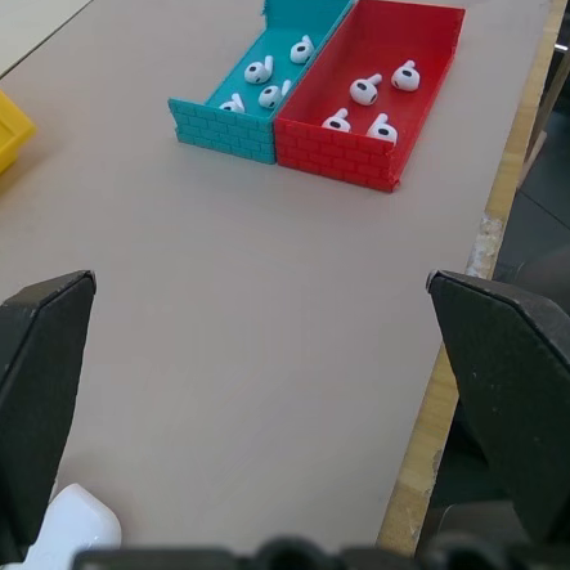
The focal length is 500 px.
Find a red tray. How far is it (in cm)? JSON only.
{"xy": [384, 32], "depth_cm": 34.8}
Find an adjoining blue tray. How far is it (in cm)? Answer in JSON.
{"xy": [295, 13], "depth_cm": 37.0}
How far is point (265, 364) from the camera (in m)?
0.222
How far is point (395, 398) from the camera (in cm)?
20.6
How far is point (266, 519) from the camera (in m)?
0.185
